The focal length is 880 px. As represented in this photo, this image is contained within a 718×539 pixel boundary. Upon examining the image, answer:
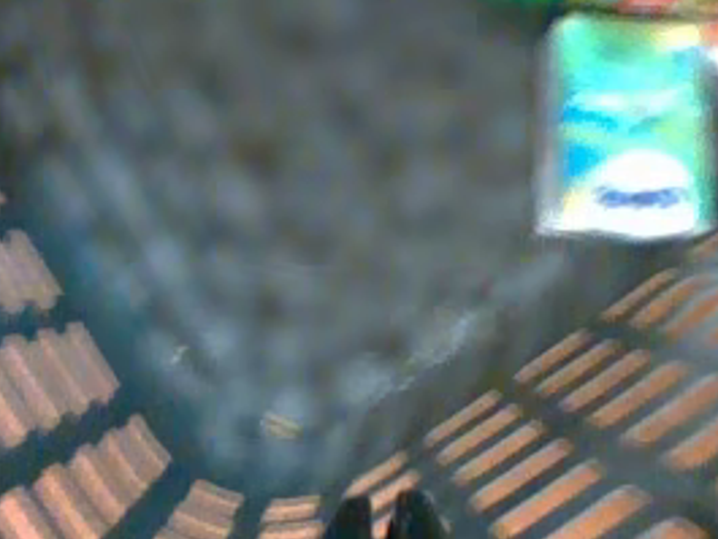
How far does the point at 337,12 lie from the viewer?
318 millimetres

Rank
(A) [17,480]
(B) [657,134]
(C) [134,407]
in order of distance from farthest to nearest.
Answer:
(C) [134,407] → (B) [657,134] → (A) [17,480]

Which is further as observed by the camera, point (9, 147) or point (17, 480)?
point (9, 147)

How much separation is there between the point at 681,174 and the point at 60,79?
0.710 feet

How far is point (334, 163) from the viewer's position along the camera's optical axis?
1.034 feet

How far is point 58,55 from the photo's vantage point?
0.312m

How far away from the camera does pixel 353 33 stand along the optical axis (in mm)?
318

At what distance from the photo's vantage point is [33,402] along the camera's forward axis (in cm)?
25.7

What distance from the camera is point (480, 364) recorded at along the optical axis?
0.313 metres

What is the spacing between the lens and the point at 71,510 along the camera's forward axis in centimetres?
24.1

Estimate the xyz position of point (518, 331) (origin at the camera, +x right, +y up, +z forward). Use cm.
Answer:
(5.7, -2.2, 31.5)

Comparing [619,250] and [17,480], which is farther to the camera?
[619,250]

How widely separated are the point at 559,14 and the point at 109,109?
16.8 cm

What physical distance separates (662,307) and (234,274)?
14.6 cm

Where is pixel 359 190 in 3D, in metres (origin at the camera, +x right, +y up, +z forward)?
(0.000, 0.028, 0.315)

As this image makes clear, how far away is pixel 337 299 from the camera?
12.33 inches

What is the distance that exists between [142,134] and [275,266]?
0.219ft

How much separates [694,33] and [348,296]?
0.492 ft

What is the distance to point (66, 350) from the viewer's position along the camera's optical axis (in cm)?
29.0

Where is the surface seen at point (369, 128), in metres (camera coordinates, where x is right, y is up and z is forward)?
(0.004, 0.051, 0.316)

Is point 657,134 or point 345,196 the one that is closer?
point 657,134

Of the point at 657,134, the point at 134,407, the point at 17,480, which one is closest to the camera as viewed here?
the point at 17,480
